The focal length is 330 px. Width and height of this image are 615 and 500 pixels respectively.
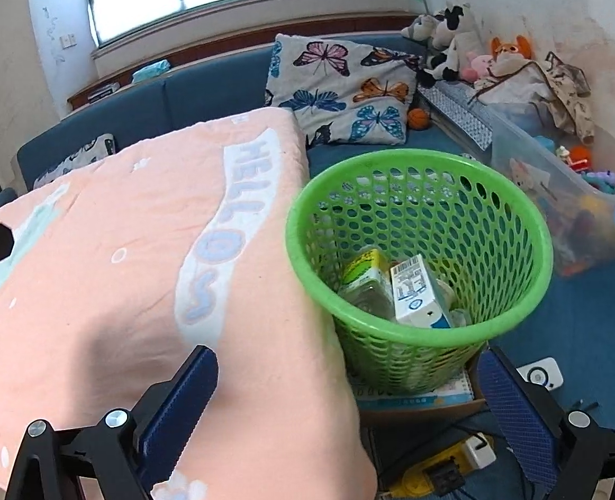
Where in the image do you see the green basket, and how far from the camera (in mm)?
(529,229), 287 mm

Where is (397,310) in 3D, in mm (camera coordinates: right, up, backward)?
(84, -57, -294)

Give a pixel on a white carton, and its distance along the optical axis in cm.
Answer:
(415,295), 29.8 cm

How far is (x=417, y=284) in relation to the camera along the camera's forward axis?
0.310 m

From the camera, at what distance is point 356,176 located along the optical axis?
0.392 m

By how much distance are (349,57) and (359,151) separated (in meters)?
0.403

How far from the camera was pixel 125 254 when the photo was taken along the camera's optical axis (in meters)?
0.358

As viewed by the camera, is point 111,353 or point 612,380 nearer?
point 111,353

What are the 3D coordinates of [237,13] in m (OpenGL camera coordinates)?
(-0.469, 1.419, -1.562)

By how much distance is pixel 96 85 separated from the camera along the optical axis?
1.362 metres

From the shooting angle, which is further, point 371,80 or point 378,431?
point 371,80

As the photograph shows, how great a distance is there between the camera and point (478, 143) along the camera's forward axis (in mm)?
837

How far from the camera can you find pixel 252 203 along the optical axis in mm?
387

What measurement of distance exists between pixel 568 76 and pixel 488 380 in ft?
3.056

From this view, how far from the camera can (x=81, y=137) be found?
1.266 meters

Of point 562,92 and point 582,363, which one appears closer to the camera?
point 582,363

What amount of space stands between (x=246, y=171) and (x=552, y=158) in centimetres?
54.5

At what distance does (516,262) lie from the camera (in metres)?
0.310

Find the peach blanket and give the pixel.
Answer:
(106, 255)

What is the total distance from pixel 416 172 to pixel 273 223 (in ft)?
0.653
